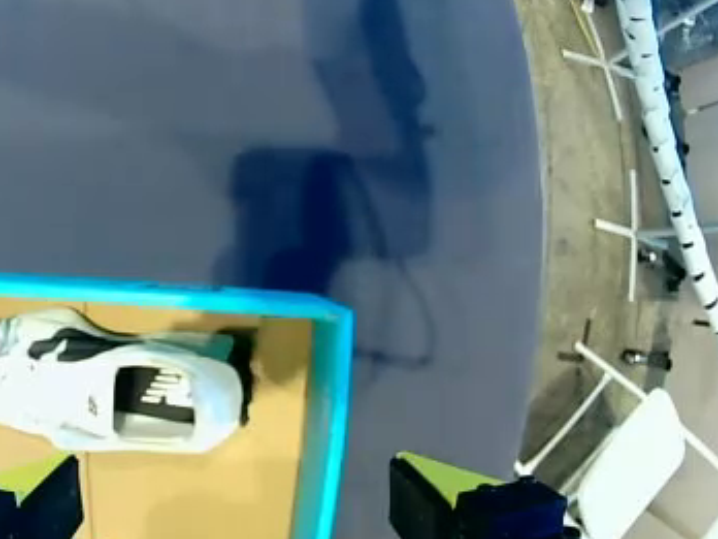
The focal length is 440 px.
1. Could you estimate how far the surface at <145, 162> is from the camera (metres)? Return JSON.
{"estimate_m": 0.359}
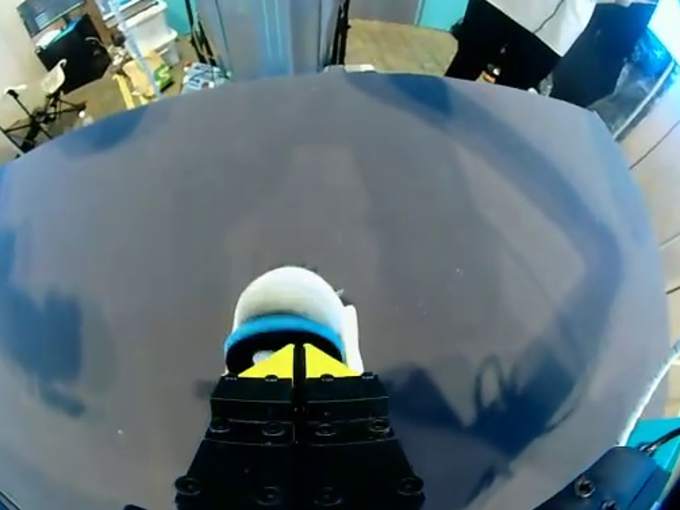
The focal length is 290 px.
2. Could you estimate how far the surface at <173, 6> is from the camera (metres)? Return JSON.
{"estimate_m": 1.139}
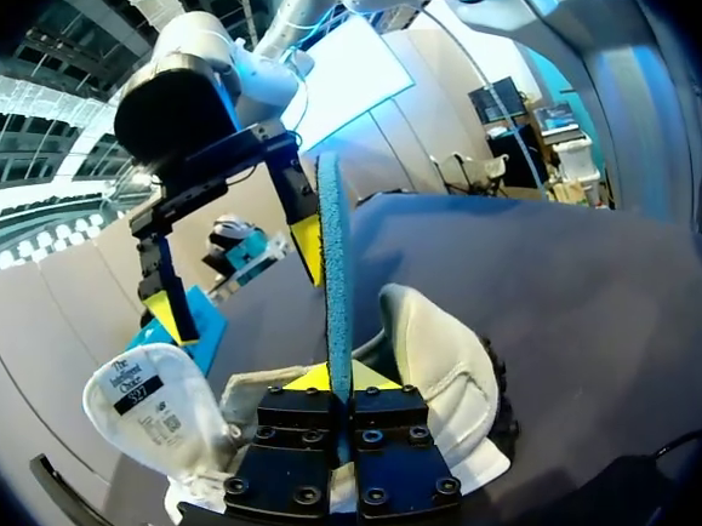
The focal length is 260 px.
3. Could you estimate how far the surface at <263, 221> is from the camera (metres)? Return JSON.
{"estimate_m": 2.257}
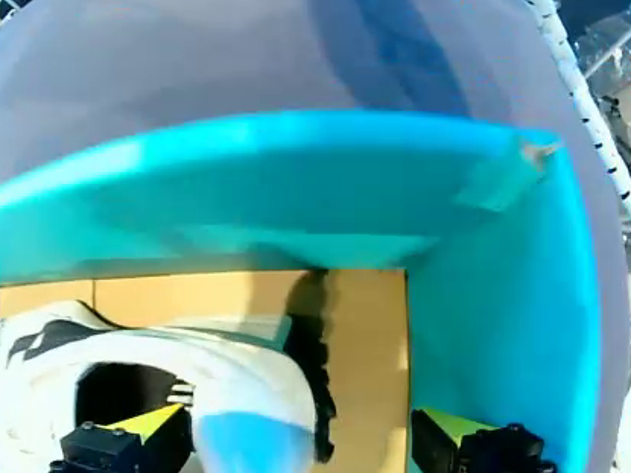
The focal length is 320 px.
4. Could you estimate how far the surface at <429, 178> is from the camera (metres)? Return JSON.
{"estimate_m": 0.074}
